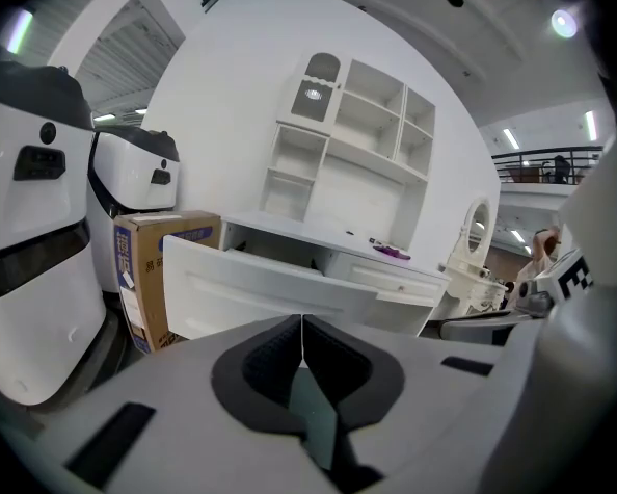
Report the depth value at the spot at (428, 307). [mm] About 659 mm from the camera.
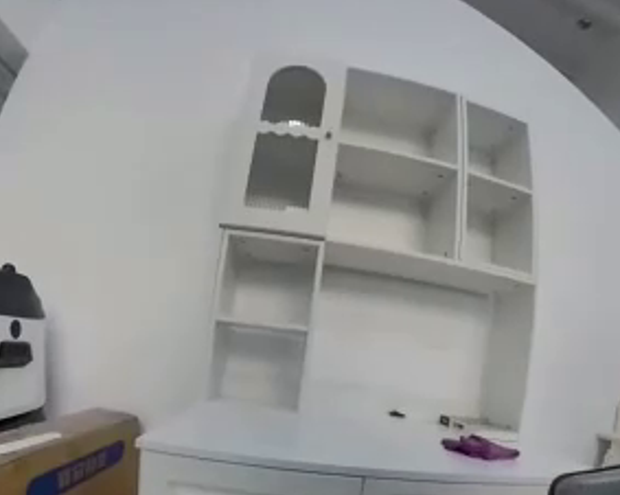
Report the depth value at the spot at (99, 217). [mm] About 1159 mm from the camera.
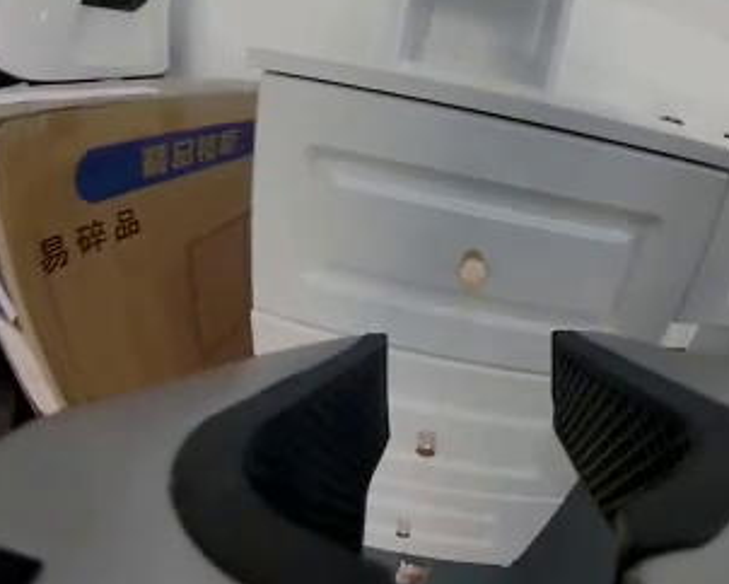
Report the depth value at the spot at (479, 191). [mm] About 244 mm from the camera.
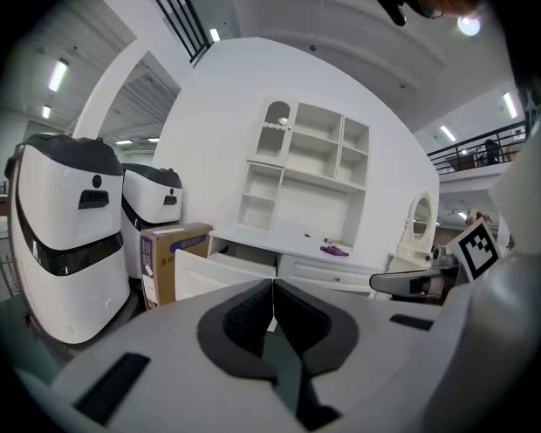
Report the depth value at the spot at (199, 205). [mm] About 1206 mm from the camera.
